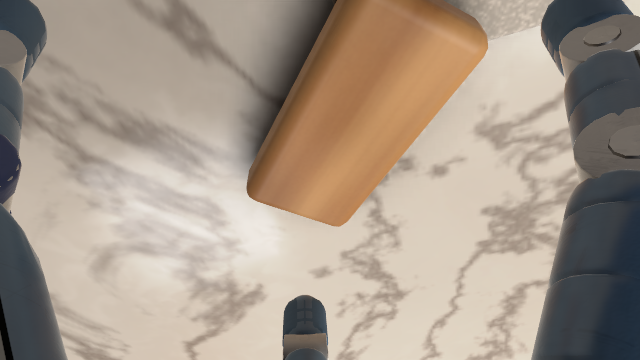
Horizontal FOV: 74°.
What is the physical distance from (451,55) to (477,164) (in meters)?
0.101

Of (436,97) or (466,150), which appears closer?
(436,97)

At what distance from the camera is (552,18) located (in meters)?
0.106

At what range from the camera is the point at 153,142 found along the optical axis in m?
0.232

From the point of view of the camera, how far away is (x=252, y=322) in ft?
1.119

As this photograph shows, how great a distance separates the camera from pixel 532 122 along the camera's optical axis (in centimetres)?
23.5

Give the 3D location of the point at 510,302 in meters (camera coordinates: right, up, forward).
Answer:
(0.151, -0.097, 0.340)

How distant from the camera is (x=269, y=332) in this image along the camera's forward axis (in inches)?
13.82

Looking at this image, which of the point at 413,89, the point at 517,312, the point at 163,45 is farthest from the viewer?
the point at 517,312

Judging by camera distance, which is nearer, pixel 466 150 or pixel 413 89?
pixel 413 89

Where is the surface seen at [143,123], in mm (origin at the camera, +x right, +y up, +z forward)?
(-92, 30, 225)

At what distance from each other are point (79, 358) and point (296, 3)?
1.133 feet

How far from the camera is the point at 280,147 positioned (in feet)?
0.664

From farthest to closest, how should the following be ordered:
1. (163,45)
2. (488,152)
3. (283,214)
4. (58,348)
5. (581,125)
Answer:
(283,214) > (488,152) > (163,45) > (581,125) > (58,348)

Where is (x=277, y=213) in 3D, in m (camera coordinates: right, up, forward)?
(-0.027, -0.021, 0.269)

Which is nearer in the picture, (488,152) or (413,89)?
(413,89)

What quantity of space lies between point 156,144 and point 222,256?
95 millimetres

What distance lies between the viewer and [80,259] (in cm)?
28.7

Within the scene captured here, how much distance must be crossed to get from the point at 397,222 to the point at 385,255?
1.26 inches

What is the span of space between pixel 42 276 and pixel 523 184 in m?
0.260

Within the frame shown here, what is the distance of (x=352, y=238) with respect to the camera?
286 mm

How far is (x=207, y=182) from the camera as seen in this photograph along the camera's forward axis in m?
0.251

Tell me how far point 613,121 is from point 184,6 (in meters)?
0.173
